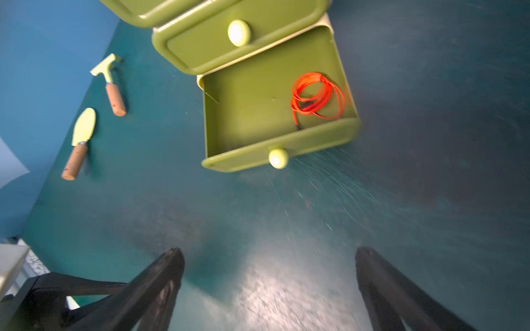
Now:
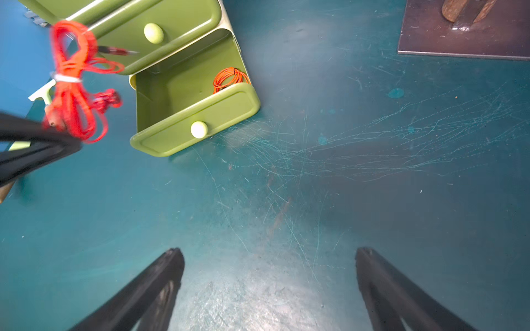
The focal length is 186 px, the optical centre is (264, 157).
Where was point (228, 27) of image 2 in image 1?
[327, 22]
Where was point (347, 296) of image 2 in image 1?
out of view
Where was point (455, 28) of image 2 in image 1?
out of view
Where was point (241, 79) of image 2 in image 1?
[330, 93]
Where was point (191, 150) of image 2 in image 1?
[260, 170]
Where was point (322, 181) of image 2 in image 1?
[437, 261]
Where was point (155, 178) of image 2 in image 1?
[218, 194]
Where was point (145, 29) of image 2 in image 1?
[229, 28]
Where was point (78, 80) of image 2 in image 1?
moved
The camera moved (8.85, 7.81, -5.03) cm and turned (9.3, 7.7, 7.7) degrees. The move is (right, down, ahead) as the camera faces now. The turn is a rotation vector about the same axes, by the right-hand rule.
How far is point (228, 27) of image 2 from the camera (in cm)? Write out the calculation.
In image 1: (327, 22)
Lens distortion: small, but non-square pixels can throw off triangulation
Estimated depth ~ 31.1 cm
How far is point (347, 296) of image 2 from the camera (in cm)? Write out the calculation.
In image 1: out of view, so can't triangulate
Estimated depth ~ 19.9 cm
